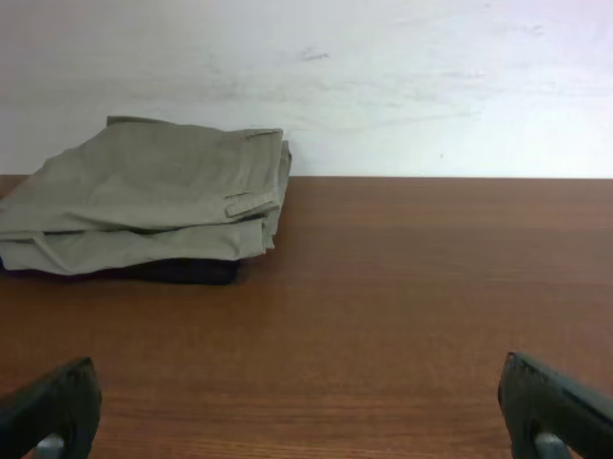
Query: Tell me the distance between the camera and the point at (489, 58).
Result: approx. 53.3 centimetres
Query: Tell me the distance between the camera and the point at (451, 84).
Result: approx. 55.2 centimetres
Query: Say the depth of the point at (222, 63).
Result: approx. 55.9 centimetres
Query: Work out how far the point at (393, 176) is from the camera's viewpoint.
Result: approx. 62.3 centimetres
Query: How far are the point at (489, 58) and the point at (234, 145) from each other?
Result: approx. 35.0 centimetres
Query: Give me the range from the camera to the point at (360, 115).
Result: approx. 58.1 centimetres
Query: What depth does the camera see the point at (234, 145) at?
Result: approx. 54.9 centimetres
